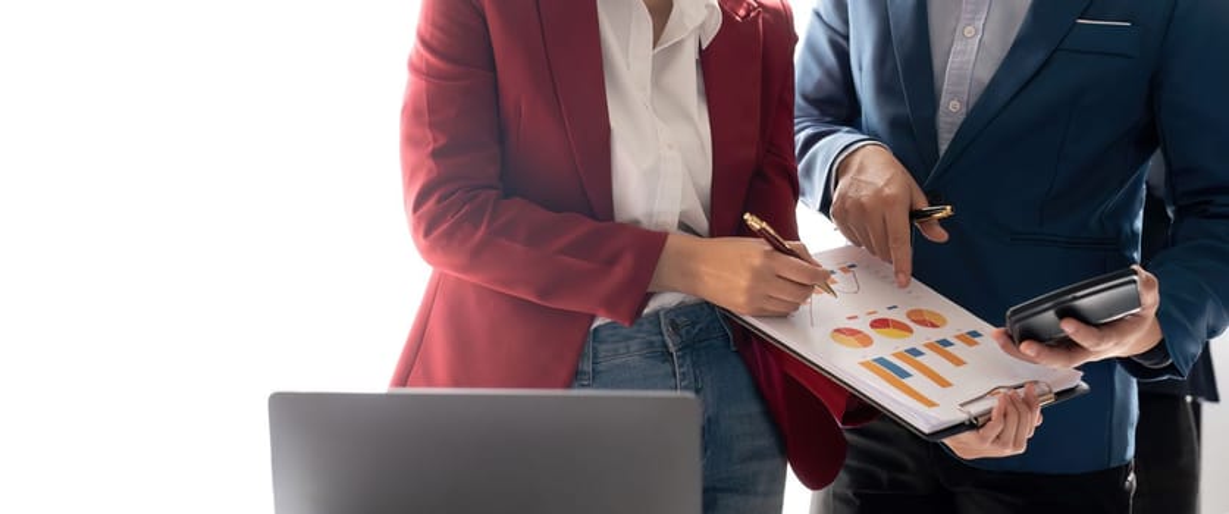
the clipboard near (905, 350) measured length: 0.3 metres
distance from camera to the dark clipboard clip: 1.7 metres
